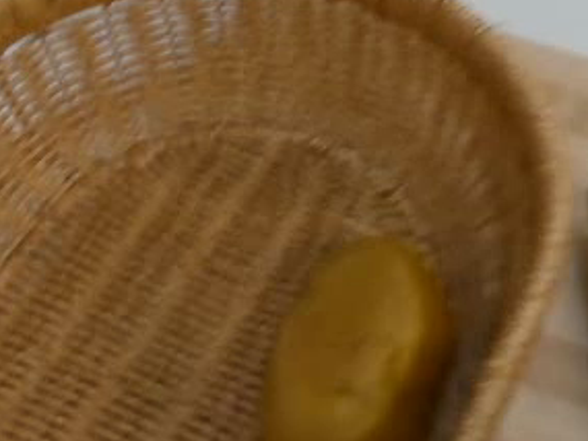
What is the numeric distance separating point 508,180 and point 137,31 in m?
0.172

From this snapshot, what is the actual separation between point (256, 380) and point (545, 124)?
0.462ft

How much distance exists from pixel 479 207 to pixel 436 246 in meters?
0.023

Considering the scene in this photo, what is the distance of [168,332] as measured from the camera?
0.481 meters

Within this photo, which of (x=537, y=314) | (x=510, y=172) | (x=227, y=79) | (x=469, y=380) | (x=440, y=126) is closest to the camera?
(x=537, y=314)

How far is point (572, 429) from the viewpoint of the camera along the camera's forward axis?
442 mm

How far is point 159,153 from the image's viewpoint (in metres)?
0.536

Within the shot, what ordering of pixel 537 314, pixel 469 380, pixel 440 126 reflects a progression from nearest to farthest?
pixel 537 314 → pixel 469 380 → pixel 440 126

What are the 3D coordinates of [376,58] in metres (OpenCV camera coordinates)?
(0.034, -0.066, 0.513)

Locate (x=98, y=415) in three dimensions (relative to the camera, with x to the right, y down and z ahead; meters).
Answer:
(-0.072, 0.072, 0.462)

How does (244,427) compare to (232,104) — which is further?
(232,104)

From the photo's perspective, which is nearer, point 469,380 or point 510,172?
point 469,380

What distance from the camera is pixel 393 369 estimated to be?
15.49 inches

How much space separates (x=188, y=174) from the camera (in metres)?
0.528

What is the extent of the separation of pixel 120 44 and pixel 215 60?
40 millimetres

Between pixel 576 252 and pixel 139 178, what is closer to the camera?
pixel 576 252

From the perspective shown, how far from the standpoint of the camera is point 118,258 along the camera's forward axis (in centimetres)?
50.5

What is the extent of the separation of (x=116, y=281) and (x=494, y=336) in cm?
15.8

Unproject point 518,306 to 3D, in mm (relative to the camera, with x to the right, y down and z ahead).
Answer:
(70, 27, 388)

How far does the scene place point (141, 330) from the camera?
0.483m

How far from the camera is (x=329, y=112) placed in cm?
53.0

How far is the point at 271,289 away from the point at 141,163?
0.289 feet

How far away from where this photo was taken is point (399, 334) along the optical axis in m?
0.400
